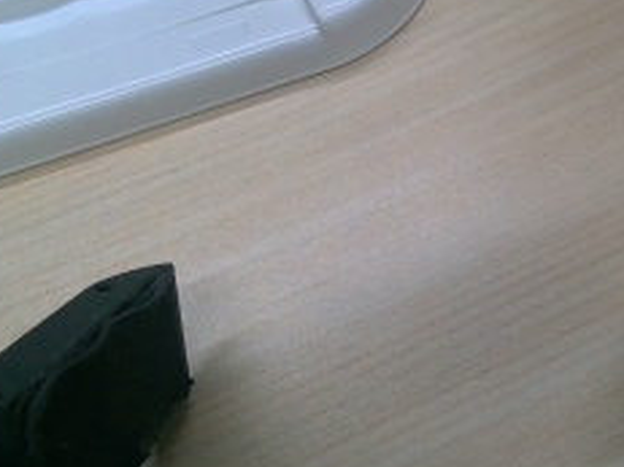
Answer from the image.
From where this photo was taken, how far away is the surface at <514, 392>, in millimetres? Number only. 94
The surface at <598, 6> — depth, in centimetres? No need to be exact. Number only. 13
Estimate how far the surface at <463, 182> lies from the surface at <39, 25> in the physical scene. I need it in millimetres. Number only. 99
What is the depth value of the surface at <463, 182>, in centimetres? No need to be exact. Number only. 12
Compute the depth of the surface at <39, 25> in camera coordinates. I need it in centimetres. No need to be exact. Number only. 14
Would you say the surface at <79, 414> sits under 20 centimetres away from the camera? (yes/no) Yes
